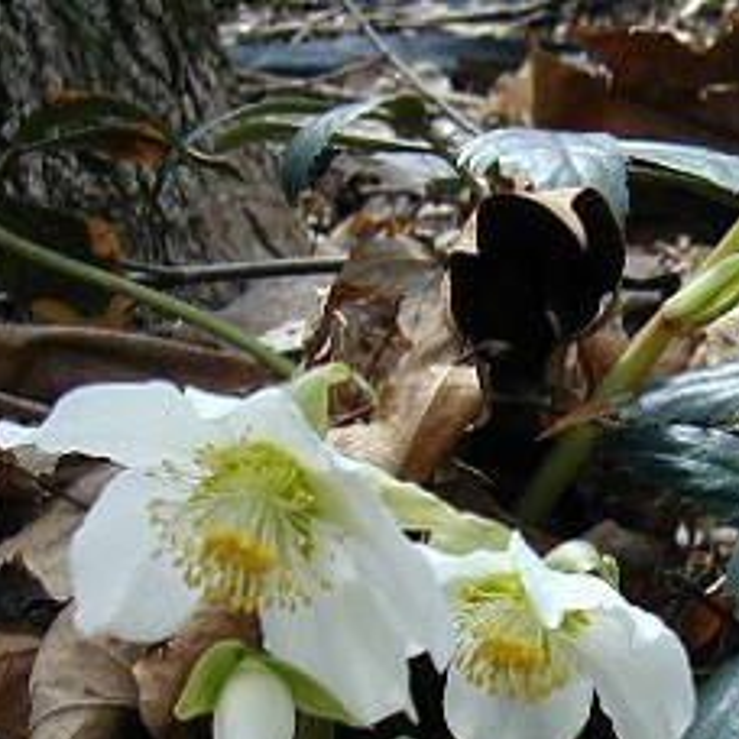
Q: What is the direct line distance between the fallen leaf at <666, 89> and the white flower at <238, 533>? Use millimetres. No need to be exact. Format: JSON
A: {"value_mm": 350}
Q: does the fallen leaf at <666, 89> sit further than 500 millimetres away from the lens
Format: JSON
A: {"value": true}
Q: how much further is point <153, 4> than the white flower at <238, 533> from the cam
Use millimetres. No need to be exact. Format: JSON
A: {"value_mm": 243}
